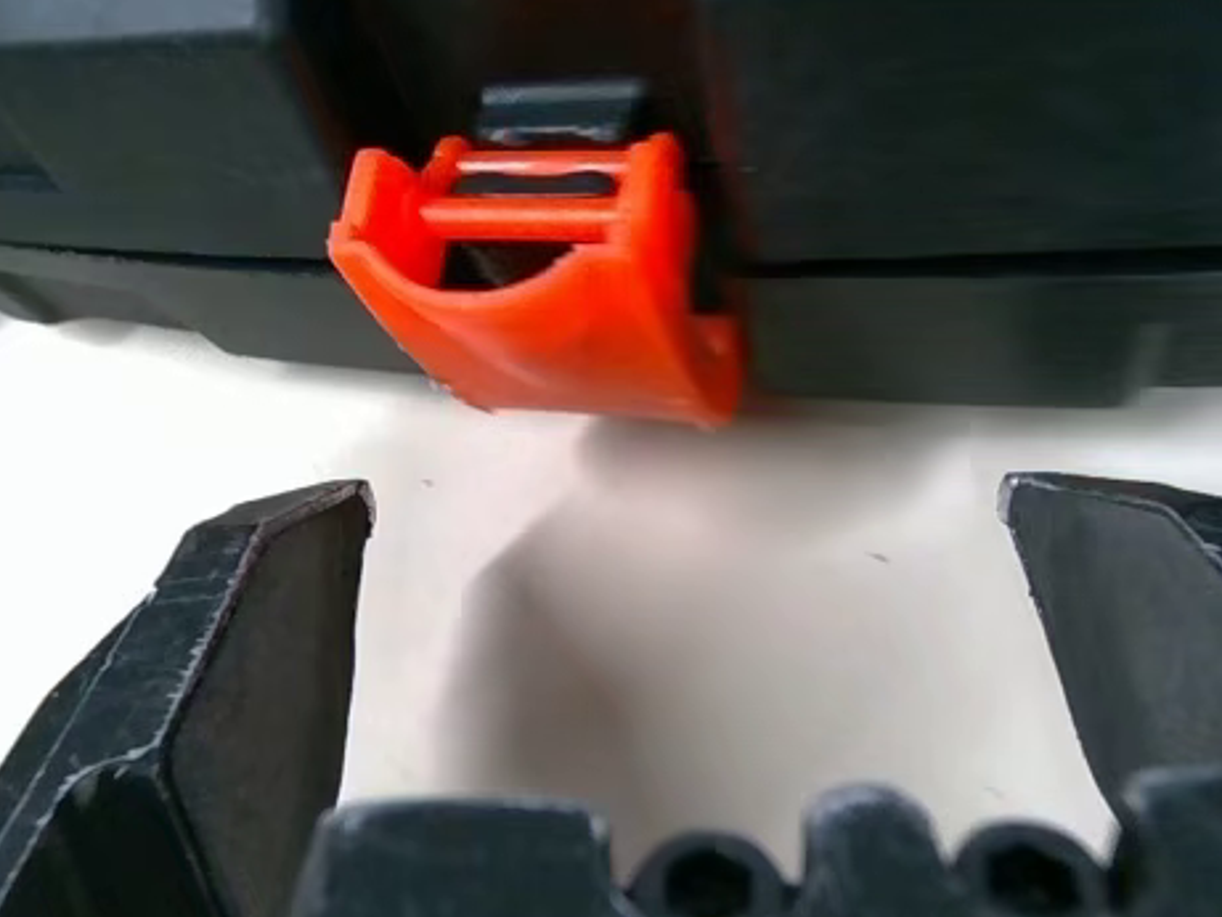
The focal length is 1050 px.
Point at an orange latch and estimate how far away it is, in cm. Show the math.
Location: (539, 282)
Edges: (352, 286), (696, 278)
Size in pixels = sqrt((696 - 352)^2 + (286 - 278)^2) = 344 px
True size: about 2.7 cm
Distance = focal length * true size / size in pixels = 1050 * 2.7 / 344 = 8.2 cm
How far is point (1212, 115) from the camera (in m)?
0.07
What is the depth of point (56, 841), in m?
0.06
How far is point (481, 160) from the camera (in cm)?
8.5
